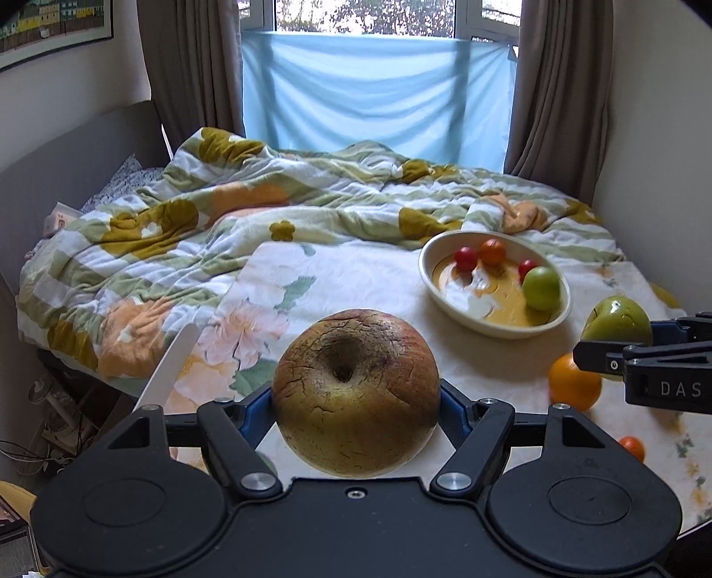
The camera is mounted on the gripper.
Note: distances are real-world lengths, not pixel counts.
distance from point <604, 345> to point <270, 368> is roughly 0.273 meters
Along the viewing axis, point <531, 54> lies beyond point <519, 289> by 0.504 meters.
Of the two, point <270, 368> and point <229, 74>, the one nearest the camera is point <270, 368>.
